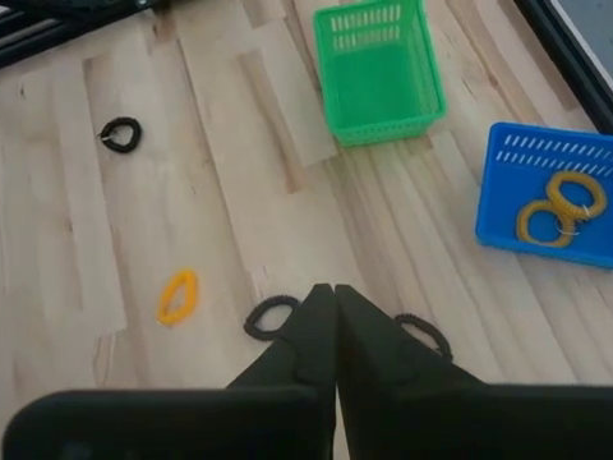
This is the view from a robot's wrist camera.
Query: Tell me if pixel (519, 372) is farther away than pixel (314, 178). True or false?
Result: False
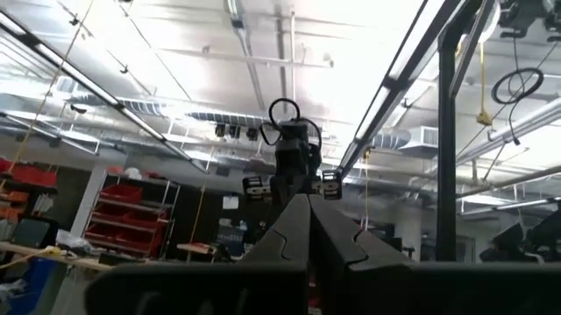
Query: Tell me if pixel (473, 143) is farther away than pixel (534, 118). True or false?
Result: True
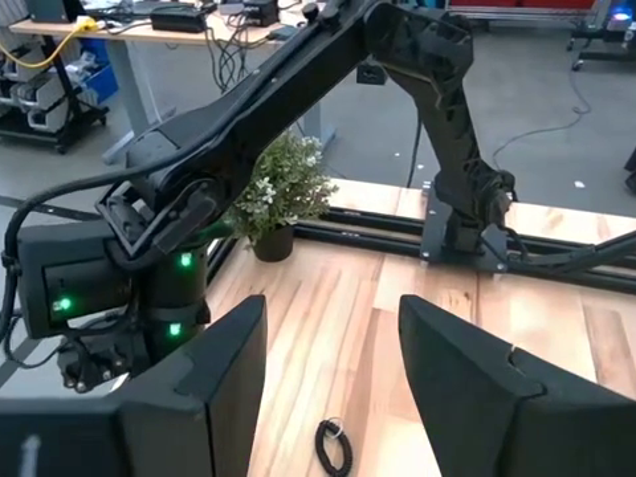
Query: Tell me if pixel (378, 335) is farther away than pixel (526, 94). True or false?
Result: False
